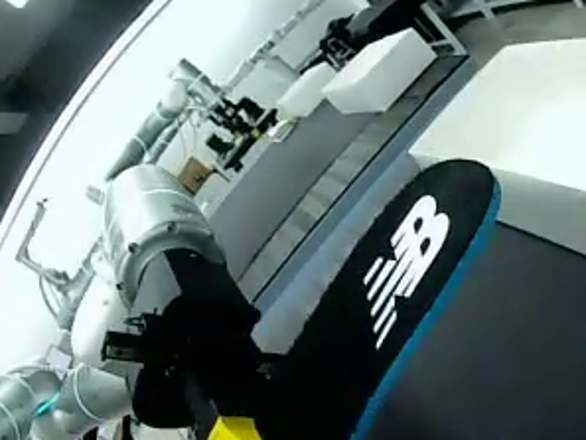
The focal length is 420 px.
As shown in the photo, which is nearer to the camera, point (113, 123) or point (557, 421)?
point (557, 421)

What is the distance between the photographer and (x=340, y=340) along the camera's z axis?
6.27 inches

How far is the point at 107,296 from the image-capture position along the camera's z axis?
36.5cm

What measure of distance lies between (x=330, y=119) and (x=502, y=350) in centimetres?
149.2

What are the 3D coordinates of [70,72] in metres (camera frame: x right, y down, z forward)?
(-2.465, -1.732, 3.915)

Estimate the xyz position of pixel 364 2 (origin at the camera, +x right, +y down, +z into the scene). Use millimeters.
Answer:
(714, -2556, 4301)

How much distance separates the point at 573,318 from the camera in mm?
388

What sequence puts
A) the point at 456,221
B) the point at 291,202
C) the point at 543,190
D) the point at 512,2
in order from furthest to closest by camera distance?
the point at 512,2
the point at 291,202
the point at 543,190
the point at 456,221

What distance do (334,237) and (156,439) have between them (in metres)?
3.040

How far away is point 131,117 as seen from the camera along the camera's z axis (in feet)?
14.129

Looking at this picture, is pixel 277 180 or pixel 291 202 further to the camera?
pixel 277 180

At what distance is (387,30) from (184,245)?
3.337 m

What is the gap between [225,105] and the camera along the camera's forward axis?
1.496 metres

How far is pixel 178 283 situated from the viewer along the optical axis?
251 millimetres

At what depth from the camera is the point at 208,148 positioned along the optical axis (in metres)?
4.347

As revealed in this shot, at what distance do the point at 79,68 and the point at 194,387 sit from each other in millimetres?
4750

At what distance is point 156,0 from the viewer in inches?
154.89

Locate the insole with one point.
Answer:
(340, 391)
